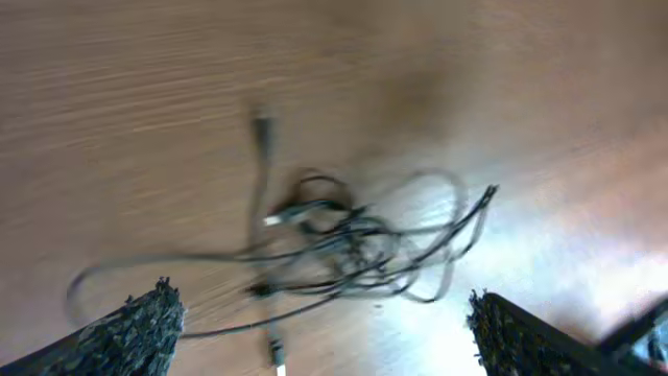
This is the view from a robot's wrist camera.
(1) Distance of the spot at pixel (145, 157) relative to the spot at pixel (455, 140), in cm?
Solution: 31.2 cm
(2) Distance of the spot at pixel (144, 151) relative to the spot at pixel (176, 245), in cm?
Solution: 8.0 cm
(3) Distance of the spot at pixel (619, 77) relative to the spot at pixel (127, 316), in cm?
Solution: 65.6 cm
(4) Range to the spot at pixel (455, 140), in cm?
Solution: 38.5 cm
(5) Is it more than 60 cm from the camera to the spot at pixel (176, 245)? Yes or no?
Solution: no
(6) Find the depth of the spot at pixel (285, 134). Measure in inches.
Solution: 12.1 in
